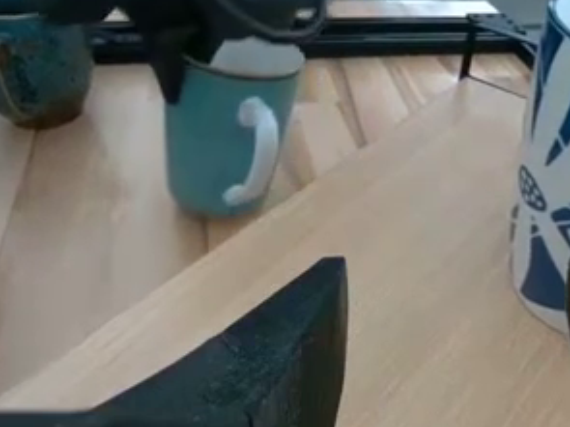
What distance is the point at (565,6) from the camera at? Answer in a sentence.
The camera sees the point at (565,6) at a depth of 0.182 meters.

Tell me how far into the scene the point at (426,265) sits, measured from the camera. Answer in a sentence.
The distance from the camera to the point at (426,265) is 0.247 meters.

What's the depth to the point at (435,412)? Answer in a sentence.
The camera sees the point at (435,412) at a depth of 0.195 meters.

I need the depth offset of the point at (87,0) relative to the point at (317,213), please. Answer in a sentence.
From the viewpoint, the point at (87,0) is farther than the point at (317,213) by approximately 0.053 meters.

